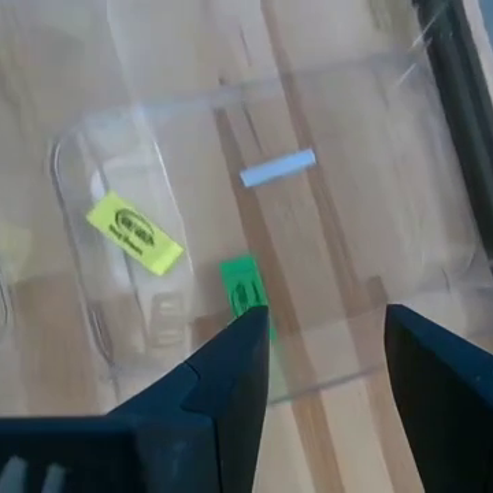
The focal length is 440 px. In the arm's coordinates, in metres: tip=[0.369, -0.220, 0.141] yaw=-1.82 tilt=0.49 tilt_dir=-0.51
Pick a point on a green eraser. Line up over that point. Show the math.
Green eraser: pixel (243, 289)
Going straight down, the gripper lands at: (274, 309)
Offset right in the image ≈ -0.018 m
Offset up in the image ≈ 0.011 m
Image right, in the arm's axes = (cos(yaw), sin(yaw)) = (cos(-1.82), sin(-1.82)) = (-0.247, -0.969)
Image up, in the arm's axes = (-sin(yaw), cos(yaw)) = (0.969, -0.247)
Move = offset right * image right + offset up * image up = -0.018 * (-0.247, -0.969) + 0.011 * (0.969, -0.247) = (0.015, 0.015) m
Target = tip + move = (0.369, -0.220) + (0.015, 0.015) = (0.384, -0.205) m
Distance to move = sqrt(0.015^2 + 0.015^2) = 0.021 m
Lined up before moving (within 0.02 m)? 0.021 >= 0.02, so no
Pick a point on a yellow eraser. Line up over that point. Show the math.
Yellow eraser: pixel (136, 229)
Going straight down, the gripper lands at: (274, 309)
Offset right in the image ≈ -0.076 m
Offset up in the image ≈ 0.043 m
Image right, in the arm's axes = (cos(yaw), sin(yaw)) = (cos(-1.82), sin(-1.82)) = (-0.247, -0.969)
Image up, in the arm's axes = (-sin(yaw), cos(yaw)) = (0.969, -0.247)
Move = offset right * image right + offset up * image up = -0.076 * (-0.247, -0.969) + 0.043 * (0.969, -0.247) = (0.060, 0.063) m
Target = tip + move = (0.369, -0.220) + (0.060, 0.063) = (0.429, -0.157) m
Distance to move = sqrt(0.060^2 + 0.063^2) = 0.087 m
Lined up before moving (within 0.02 m)? 0.087 >= 0.02, so no
